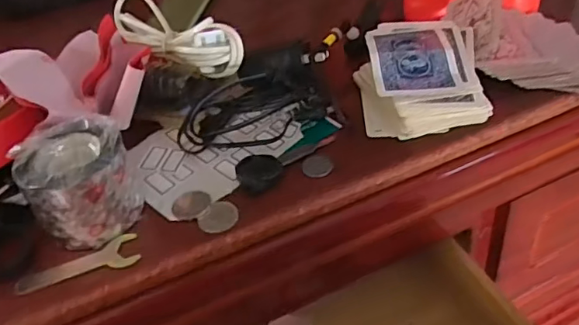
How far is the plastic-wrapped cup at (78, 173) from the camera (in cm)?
32.0
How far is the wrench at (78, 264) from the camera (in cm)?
31.1
